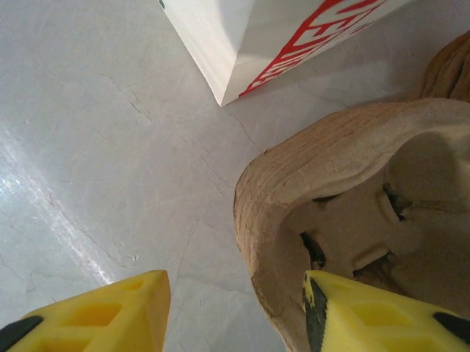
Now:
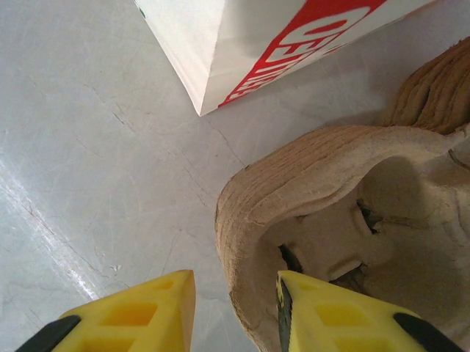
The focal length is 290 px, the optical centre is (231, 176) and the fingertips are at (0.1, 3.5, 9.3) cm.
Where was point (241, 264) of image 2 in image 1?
[263, 247]
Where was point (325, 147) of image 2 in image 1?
[351, 124]
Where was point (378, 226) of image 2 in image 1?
[406, 213]
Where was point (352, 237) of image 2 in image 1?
[378, 225]
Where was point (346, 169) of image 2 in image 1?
[375, 145]
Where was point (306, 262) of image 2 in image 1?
[329, 250]
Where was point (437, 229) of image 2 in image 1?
out of view
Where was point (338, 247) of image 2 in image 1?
[362, 235]
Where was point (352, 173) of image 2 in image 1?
[382, 150]
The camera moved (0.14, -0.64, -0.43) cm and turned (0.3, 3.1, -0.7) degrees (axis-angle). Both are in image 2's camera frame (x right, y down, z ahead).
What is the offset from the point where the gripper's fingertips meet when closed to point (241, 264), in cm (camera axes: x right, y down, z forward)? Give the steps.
In image 1: (263, 247)
Lens distortion: small
Without the rotation = (263, 247) rotated by (-0.3, -3.1, 0.7) degrees = (246, 249)
Disparity in y = 249 - 264 = -15 px
Pixels from centre = 249 - 176 = 73 px
Depth = (focal length * move down - pixels from centre * move ahead) / disparity = (290 * (-0.64) - 73 * (-0.43)) / (-15) = (-185.6 - (-31.39)) / (-15) = -154.21 / (-15) = 10.3 cm
Right of the camera = (x - centre x) * depth / focal length = (241 - 231) * 10.3 / 290 = 0.4 cm
Down from the camera = (y - centre y) * depth / focal length = (264 - 176) * 10.3 / 290 = 3.1 cm
Offset = (right, down, depth) - fingertips = (0.4, 3.1, 10.3) - (0.1, 3.5, 9.3) = (0.3, -0.4, 1.0) cm
If I closed now, would that point be between the fingertips? maybe
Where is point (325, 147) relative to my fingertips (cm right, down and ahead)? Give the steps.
In image 1: (351, 124)
Lens distortion: small
Without the rotation = (351, 124) rotated by (-0.3, -3.1, 0.7) degrees = (334, 128)
Disparity in y = 128 - 147 = -19 px
Pixels from centre = 128 - 176 = -48 px
Depth = (focal length * move down - pixels from centre * move ahead) / disparity = (290 * (-0.64) - (-48) * (-0.43)) / (-19) = (-185.6 - 20.64) / (-19) = -206.24 / (-19) = 10.9 cm
Right of the camera = (x - centre x) * depth / focal length = (325 - 231) * 10.9 / 290 = 3.5 cm
Down from the camera = (y - centre y) * depth / focal length = (147 - 176) * 10.9 / 290 = -1.1 cm
Offset = (right, down, depth) - fingertips = (3.5, -1.1, 10.9) - (0.1, 3.5, 9.3) = (3.4, -4.6, 1.6) cm
If I closed now, would that point be between the fingertips? no
